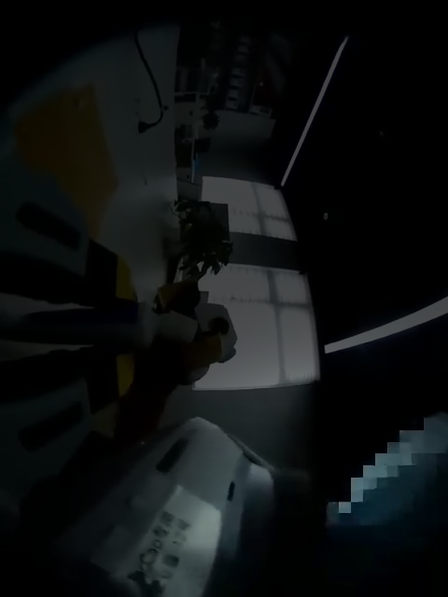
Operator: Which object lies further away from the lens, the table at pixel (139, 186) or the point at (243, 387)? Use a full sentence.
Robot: Between the table at pixel (139, 186) and the point at (243, 387), the greater distance from the camera belongs to the point at (243, 387).
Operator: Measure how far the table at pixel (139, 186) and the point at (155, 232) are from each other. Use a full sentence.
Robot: The table at pixel (139, 186) and the point at (155, 232) are 1.0 ft apart.
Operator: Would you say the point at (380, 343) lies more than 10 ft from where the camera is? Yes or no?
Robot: No.
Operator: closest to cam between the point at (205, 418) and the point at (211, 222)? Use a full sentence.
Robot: Checking the point at (205, 418) against the point at (211, 222), the one with less depth is the point at (211, 222).
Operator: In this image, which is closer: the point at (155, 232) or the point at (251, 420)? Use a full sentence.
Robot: Measured from the camera, the closer of the point at (155, 232) and the point at (251, 420) is the point at (155, 232).
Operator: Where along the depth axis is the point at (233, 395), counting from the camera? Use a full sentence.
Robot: The depth of the point at (233, 395) is 8.1 ft.
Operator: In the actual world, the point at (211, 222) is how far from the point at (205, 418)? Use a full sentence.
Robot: From the point at (211, 222) to the point at (205, 418) it is 7.4 ft.
